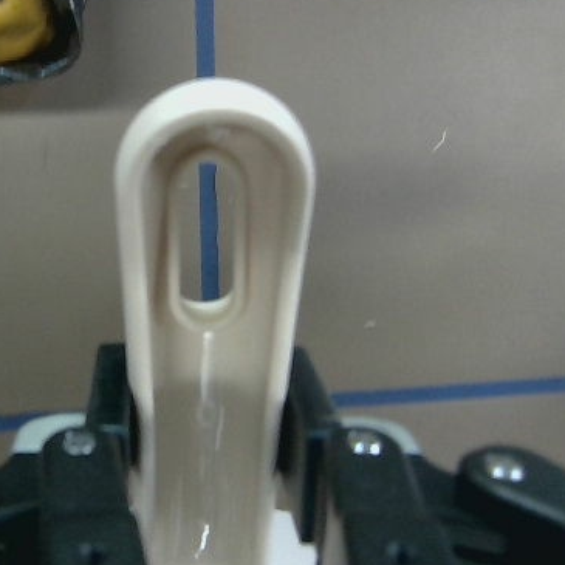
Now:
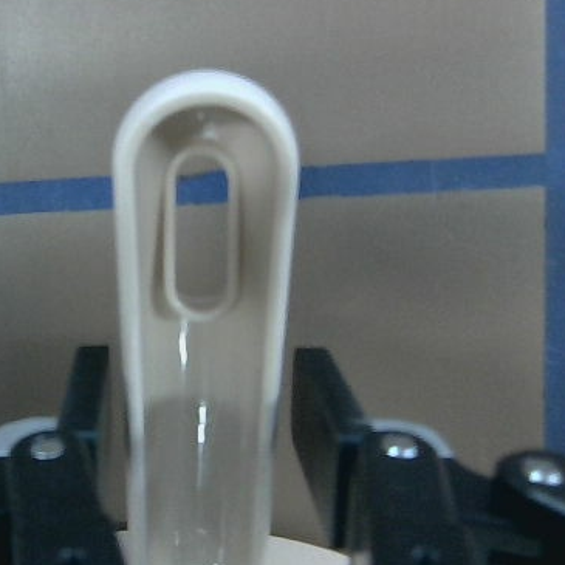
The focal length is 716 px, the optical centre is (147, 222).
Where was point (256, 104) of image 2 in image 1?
moved
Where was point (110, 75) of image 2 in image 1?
out of view
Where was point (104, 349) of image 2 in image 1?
on the gripper
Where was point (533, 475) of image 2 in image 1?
on the gripper
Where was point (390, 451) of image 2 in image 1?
on the gripper
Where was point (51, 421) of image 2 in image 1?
on the gripper
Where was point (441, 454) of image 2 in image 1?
on the gripper
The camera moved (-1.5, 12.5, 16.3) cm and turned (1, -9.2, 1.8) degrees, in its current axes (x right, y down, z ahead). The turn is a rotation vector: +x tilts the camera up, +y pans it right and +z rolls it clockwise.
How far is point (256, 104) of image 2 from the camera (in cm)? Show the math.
Match in image 1: it moved, so can't triangulate
Estimated depth ≈ 12.5 cm
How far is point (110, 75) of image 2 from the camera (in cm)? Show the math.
Match in image 1: out of view, so can't triangulate
Estimated depth ≈ 21.0 cm
